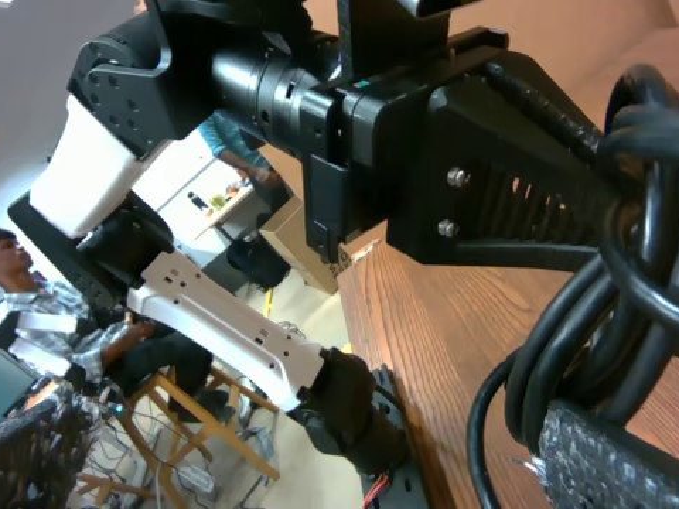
From the viewpoint of this photo, the point at (570, 444) is 0.088 m away.
The image puts the point at (369, 381) at a depth of 0.471 m.
The depth of the point at (41, 156) is 3.696 m.
Seen from the camera, the point at (157, 351) lies further off than the point at (101, 276) by about 1.430 m.
Going straight from the point at (570, 444) to the point at (101, 276) covers 0.404 m.
The depth of the point at (463, 184) is 0.148 m.
